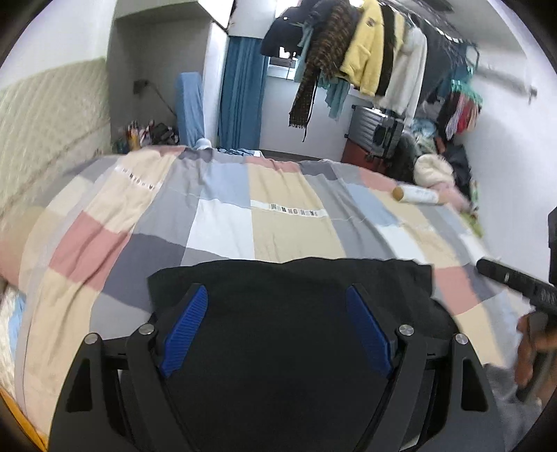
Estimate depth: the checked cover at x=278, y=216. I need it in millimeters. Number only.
601

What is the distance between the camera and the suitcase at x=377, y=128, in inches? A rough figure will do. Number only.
62

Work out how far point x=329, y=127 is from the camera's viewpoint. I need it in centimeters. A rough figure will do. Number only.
207

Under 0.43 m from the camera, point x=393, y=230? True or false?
False

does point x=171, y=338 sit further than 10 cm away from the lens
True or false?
False

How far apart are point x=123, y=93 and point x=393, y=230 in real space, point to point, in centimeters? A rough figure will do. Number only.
144

